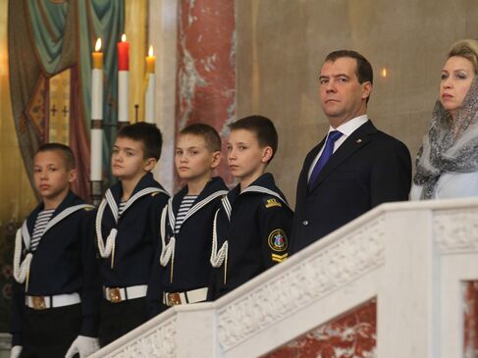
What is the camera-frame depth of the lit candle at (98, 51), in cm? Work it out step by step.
Edge pixels: (98, 38), (100, 69)
Actual size across the view: about 19.6 cm
Size in the image = sqrt((100 - 98)^2 + (69 - 38)^2) = 31 px
Focal length: about 2090 px
Distance from the camera = focal length * actual size / size in the image = 2090 * 19.6 / 31 = 1321.4 cm
